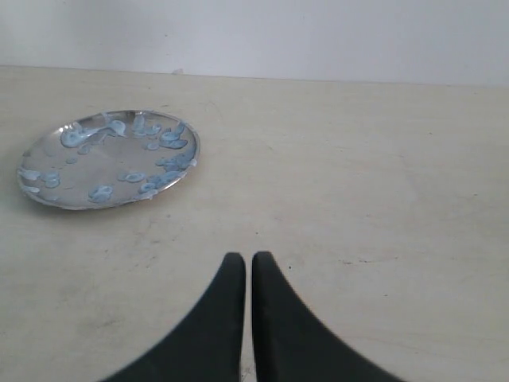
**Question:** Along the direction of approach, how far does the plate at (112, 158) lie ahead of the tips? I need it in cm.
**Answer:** The plate at (112, 158) is 34.6 centimeters ahead.

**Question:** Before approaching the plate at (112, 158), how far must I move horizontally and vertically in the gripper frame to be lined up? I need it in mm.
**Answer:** Move 163 millimeters left and 75 millimeters down.

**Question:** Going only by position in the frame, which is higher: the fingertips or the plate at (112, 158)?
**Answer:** The plate at (112, 158) is higher in the frame.

